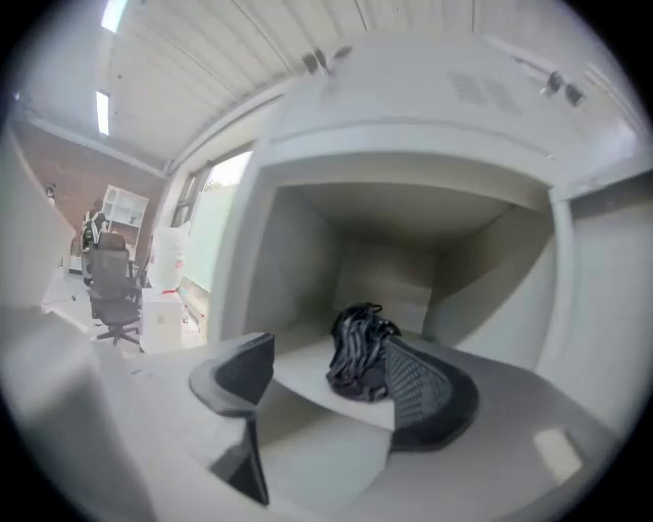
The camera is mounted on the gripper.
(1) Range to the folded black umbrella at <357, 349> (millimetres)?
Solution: roughly 132 mm
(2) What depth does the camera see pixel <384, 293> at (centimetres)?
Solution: roughly 44.3 cm
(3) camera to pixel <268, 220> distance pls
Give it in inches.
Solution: roughly 5.9 in
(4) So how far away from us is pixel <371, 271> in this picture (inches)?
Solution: roughly 18.2 in
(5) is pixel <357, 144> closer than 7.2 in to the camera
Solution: yes
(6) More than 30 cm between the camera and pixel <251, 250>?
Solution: no
